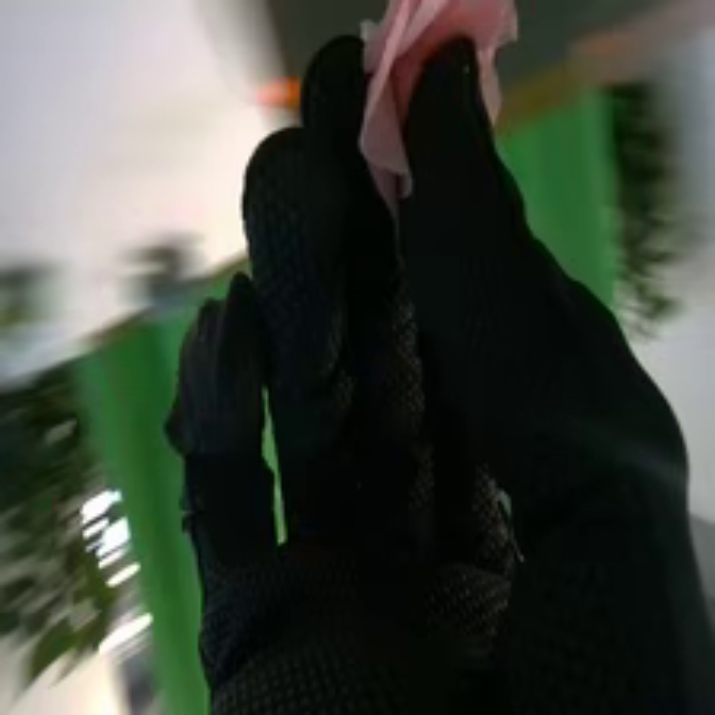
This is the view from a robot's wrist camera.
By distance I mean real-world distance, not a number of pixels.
distance from the point at column 75, row 343 to the point at column 272, row 49 is roughly 32.9 cm
The depth of the point at column 7, row 451 is 227.9 cm.
In camera coordinates, the point at column 75, row 343 has a depth of 36.6 cm.
